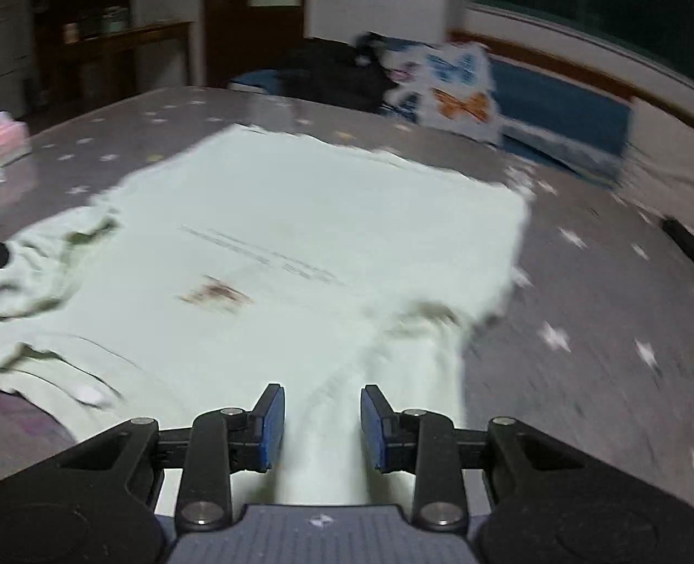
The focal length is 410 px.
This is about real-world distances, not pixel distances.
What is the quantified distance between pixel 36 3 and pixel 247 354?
5309 millimetres

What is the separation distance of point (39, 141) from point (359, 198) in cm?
57.1

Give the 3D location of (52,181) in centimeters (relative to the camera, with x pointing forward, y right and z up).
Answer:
(38.8, -35.4, 12.6)

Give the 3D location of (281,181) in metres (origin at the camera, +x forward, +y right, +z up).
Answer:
(0.394, -0.064, 0.100)

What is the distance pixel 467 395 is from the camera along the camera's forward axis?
210 millimetres

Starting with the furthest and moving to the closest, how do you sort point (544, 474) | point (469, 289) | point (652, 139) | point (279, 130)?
point (652, 139)
point (279, 130)
point (469, 289)
point (544, 474)

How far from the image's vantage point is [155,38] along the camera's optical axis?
82.14 inches

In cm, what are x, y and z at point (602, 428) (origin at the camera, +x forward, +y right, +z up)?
(19.3, 15.1, -8.3)

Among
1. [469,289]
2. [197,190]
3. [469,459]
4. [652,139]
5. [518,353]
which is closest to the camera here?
[469,459]

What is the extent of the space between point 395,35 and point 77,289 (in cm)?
211.1

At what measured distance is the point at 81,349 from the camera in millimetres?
198

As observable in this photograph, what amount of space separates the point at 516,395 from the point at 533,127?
5.751 ft

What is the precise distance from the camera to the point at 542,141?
62.74 inches

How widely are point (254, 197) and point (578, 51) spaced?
94.54 inches

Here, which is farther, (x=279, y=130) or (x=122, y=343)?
(x=279, y=130)

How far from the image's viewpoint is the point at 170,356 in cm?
20.8

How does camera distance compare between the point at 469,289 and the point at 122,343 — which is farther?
the point at 469,289

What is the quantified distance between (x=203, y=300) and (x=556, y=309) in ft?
0.813

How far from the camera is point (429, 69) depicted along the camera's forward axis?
1.519 meters

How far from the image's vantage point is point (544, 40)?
187.3 centimetres

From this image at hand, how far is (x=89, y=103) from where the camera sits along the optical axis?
10.496 ft

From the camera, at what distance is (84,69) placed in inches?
128.21

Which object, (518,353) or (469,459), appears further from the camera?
(518,353)
